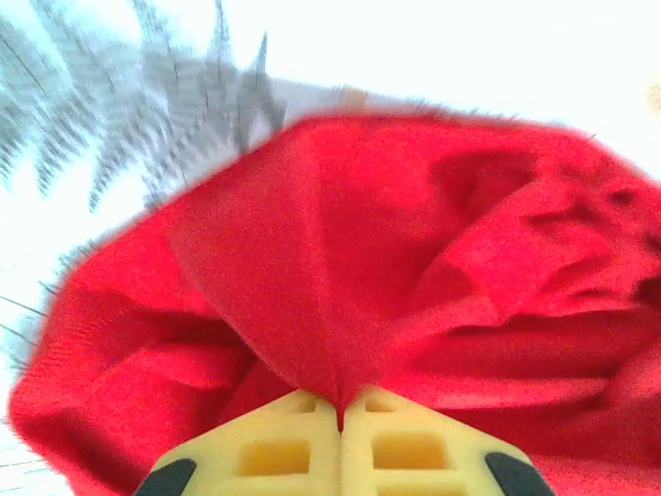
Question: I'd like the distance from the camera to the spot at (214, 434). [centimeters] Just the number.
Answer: 7.1

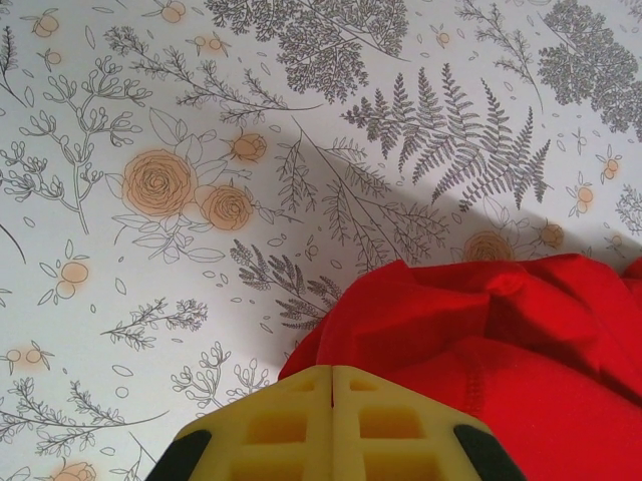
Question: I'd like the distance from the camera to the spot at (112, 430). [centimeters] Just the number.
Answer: 20.6

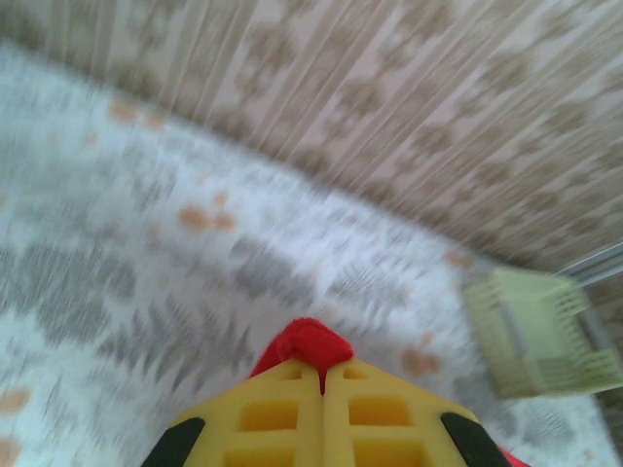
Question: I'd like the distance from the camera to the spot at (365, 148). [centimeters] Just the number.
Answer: 61.0

